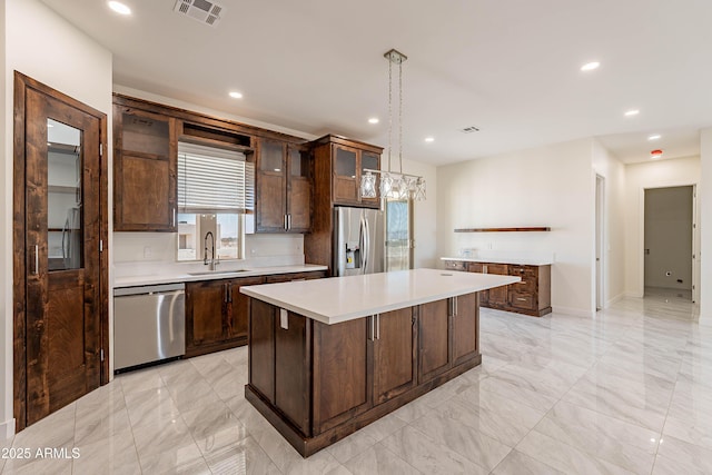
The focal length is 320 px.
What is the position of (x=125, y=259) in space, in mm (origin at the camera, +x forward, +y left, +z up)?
(3453, 2479, -239)

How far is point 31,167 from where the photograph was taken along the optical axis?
2176 millimetres

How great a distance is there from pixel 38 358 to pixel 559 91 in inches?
203

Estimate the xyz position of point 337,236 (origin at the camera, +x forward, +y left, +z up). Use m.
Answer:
(4.50, 0.26, 0.02)

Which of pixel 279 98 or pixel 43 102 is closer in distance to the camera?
pixel 43 102

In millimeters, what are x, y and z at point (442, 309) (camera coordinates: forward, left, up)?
(2812, -754, -633)

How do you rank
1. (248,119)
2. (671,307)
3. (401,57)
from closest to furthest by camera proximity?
(401,57) < (248,119) < (671,307)

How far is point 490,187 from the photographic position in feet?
20.6

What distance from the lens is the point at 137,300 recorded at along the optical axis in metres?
3.04

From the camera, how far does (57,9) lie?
2.30m

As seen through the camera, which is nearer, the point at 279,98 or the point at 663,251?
the point at 279,98

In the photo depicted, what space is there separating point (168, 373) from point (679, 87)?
587cm

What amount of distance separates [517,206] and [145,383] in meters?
5.97

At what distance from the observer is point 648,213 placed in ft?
26.3

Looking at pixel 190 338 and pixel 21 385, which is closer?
pixel 21 385

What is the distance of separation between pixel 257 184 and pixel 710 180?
620 centimetres

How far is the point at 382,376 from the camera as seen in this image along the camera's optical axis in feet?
7.58

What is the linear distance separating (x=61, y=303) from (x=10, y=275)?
0.42 meters

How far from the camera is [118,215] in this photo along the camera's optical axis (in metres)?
3.16

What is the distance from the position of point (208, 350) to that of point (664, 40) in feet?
16.5

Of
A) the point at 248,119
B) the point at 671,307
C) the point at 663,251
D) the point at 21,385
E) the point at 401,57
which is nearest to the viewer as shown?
the point at 21,385

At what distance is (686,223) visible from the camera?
7.44m

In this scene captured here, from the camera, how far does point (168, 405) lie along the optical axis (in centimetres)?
246
